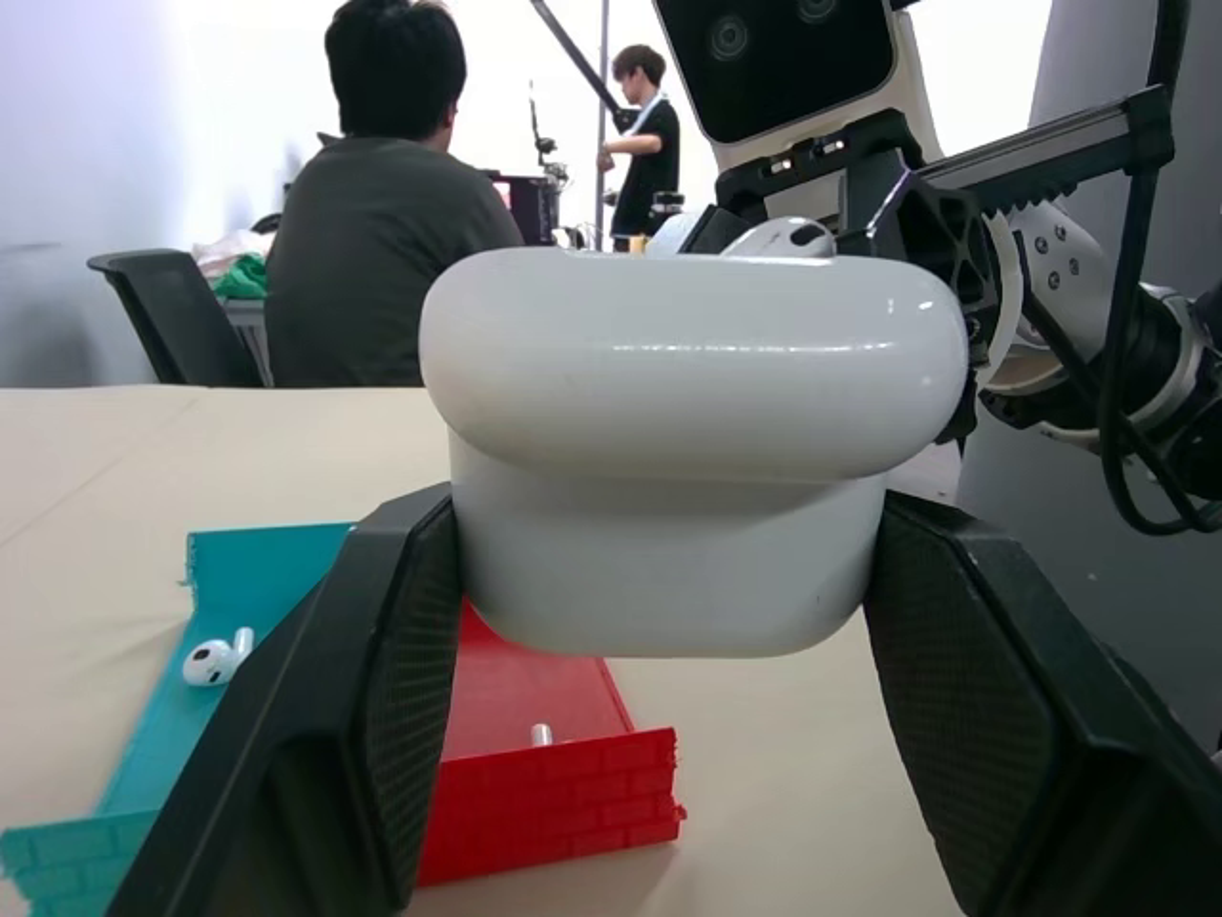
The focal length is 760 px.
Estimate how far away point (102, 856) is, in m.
0.162
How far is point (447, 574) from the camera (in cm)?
8.8
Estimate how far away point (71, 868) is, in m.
0.162
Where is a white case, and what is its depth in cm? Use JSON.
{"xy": [692, 444], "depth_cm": 7.2}
